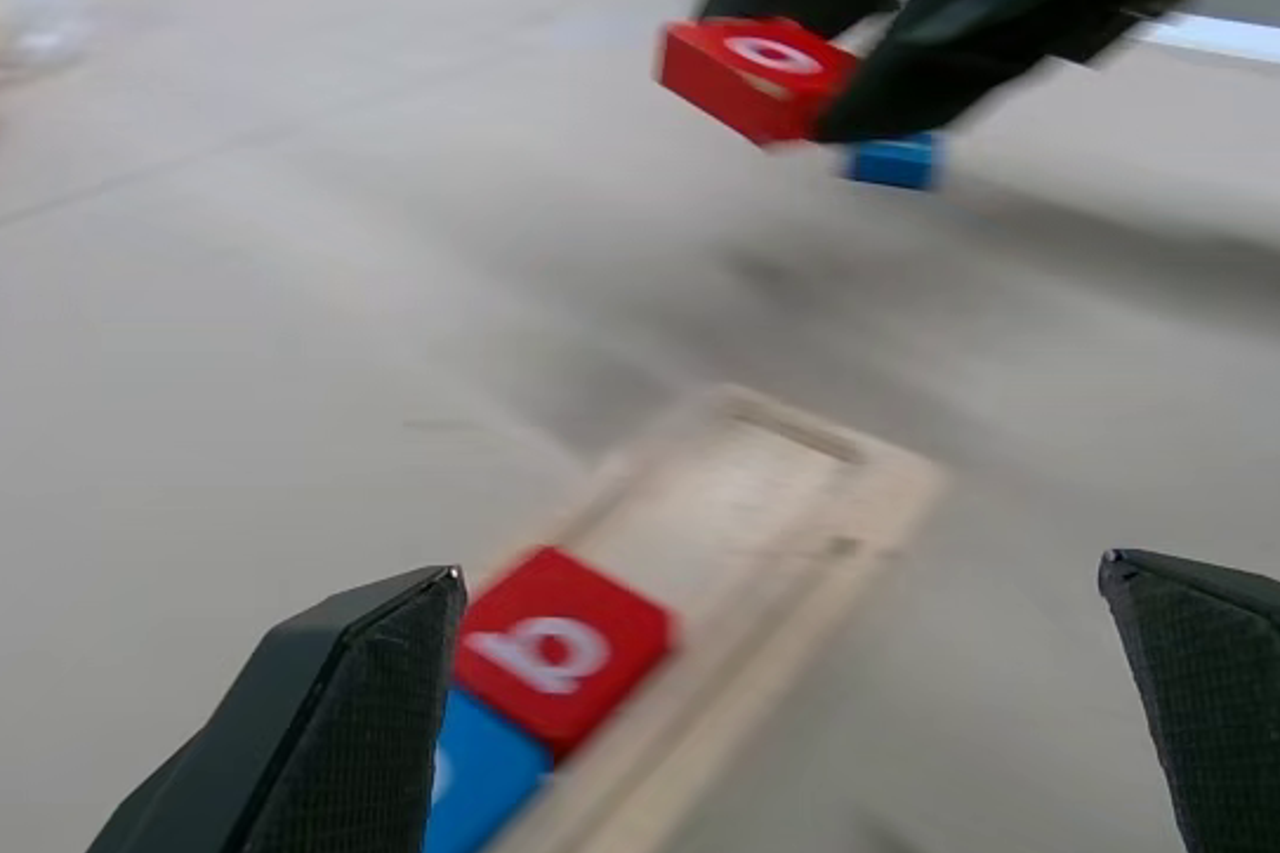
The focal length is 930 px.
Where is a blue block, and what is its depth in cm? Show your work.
Pixel: (906, 163)
Edge pixels: (849, 161), (937, 161)
Apparent size = 937 − 849 = 88 px
Physical size ≈ 2.9 cm
Distance from the camera = focal length × physical size / apparent size = 930 × 2.9 / 88 = 30.6 cm
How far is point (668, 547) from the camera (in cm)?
18.3
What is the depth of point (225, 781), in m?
0.060
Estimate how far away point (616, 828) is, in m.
0.136
